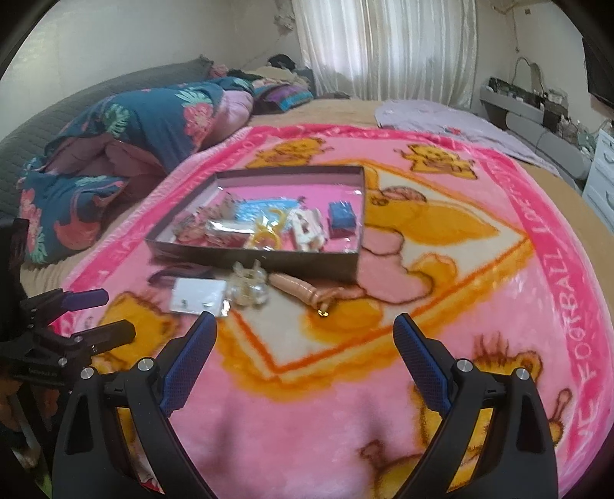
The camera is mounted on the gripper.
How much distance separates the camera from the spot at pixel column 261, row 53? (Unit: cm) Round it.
Roughly 196 centimeters.

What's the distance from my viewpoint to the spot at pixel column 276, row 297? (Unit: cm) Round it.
Roughly 24 centimeters.

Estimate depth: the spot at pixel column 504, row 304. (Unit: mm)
Roughly 185 millimeters.

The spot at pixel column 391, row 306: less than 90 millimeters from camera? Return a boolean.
False

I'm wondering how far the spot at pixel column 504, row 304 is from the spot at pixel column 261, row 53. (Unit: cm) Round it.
Roughly 304 centimeters.

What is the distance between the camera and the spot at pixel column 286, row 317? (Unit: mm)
Roughly 219 millimeters.

